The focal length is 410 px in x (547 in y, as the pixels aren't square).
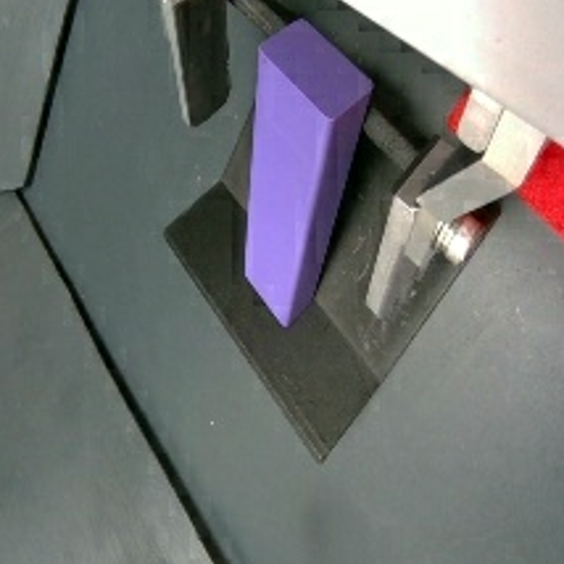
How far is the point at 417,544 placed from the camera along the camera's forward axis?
20.3 cm

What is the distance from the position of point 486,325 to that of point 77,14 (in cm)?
31.2

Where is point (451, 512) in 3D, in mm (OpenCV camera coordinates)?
(78, 80, 194)

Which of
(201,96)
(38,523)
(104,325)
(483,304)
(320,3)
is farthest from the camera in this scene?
(104,325)

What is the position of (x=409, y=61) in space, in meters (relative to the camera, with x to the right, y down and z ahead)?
(0.057, -0.073, 0.181)

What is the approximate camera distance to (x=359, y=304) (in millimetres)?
198

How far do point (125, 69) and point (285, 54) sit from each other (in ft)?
0.63

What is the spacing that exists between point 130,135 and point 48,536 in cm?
20.8

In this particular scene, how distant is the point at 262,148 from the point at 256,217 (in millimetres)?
30

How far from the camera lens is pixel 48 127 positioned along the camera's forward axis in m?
0.33

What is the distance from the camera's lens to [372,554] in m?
0.22

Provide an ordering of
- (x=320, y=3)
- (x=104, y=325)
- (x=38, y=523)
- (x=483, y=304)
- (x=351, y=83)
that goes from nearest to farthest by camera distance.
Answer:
(x=351, y=83) < (x=483, y=304) < (x=320, y=3) < (x=38, y=523) < (x=104, y=325)

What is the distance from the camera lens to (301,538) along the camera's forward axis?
0.785 feet

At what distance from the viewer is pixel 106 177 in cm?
29.6

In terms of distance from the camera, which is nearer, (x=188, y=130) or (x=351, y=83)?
(x=351, y=83)

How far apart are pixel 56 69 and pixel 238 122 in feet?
0.61

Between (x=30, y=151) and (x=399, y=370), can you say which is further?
(x=30, y=151)

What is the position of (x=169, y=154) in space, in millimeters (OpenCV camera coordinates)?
(-72, -62, 260)

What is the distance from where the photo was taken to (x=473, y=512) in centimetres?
18.8

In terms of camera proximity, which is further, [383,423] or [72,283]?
[72,283]

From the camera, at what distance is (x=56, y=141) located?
32.4 cm

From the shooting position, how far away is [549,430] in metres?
0.17

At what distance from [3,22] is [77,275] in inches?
5.90
